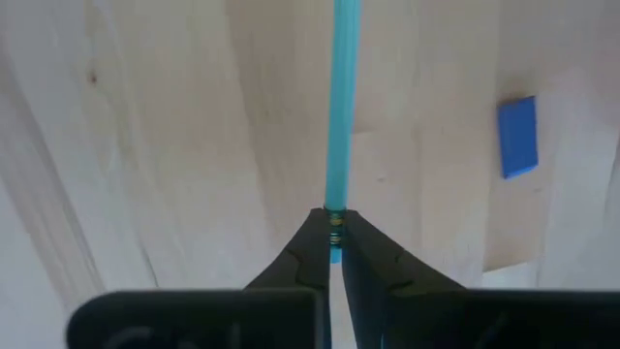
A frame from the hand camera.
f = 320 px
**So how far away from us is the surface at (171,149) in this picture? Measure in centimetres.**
The depth is 16.8 cm.

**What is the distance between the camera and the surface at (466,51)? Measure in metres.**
The camera is 0.176 m from the surface at (466,51).

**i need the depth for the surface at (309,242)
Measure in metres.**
Maybe 0.077 m.

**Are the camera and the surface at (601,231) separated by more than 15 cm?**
yes

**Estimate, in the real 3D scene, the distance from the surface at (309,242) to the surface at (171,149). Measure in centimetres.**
About 12.1 cm, straight-line.

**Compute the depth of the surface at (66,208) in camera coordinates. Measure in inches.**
Estimated at 6.7 in.

